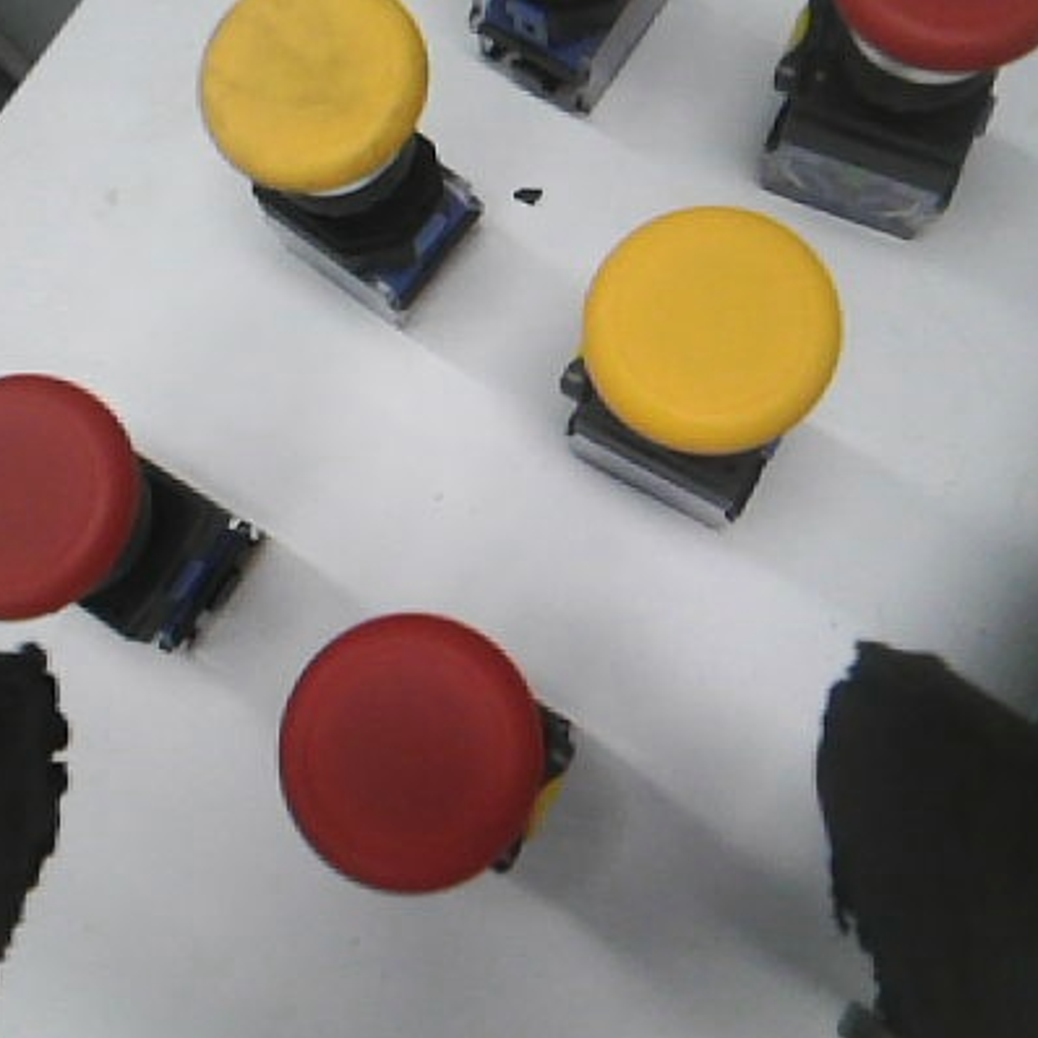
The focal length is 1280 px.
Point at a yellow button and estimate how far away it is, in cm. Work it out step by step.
Location: (713, 316)
Edge pixels: (585, 331), (841, 331)
Apparent size = 841 - 585 = 256 px
Physical size ~ 4.2 cm
Depth = focal length * physical size / apparent size = 1280 * 4.2 / 256 = 21.0 cm
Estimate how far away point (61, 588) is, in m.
0.204
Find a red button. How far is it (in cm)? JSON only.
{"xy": [16, 478], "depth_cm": 20.6}
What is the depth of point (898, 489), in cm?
26.5
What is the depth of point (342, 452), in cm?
27.6
